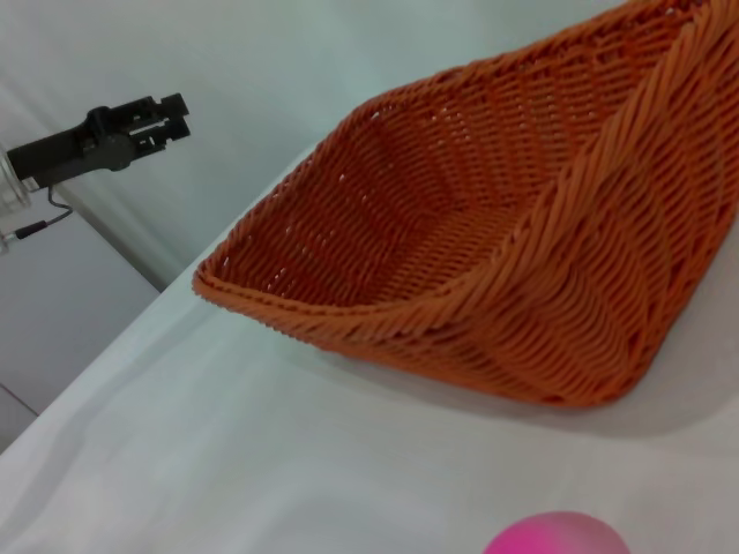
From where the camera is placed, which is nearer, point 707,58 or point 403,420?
point 707,58

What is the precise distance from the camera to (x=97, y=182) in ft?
5.076

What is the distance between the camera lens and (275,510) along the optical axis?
1.091 ft

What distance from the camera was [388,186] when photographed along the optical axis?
1.541 feet

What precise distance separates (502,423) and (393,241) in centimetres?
19.8

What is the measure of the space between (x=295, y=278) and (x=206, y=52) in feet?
1.973

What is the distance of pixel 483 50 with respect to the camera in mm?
655

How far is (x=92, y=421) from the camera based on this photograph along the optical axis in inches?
23.39

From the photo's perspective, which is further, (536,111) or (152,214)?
(152,214)

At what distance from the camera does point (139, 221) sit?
1563mm

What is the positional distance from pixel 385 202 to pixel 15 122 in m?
1.397

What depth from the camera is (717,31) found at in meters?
0.233

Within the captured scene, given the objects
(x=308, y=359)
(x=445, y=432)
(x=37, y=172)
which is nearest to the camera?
(x=445, y=432)

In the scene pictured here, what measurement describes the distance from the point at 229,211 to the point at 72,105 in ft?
1.210

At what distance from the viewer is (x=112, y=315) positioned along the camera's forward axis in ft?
5.347

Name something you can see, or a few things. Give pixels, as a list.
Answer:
- peach [554, 532]

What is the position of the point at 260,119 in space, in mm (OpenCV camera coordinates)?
(-162, -222, 972)

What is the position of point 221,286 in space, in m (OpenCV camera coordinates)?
(-0.084, 0.004, 0.378)
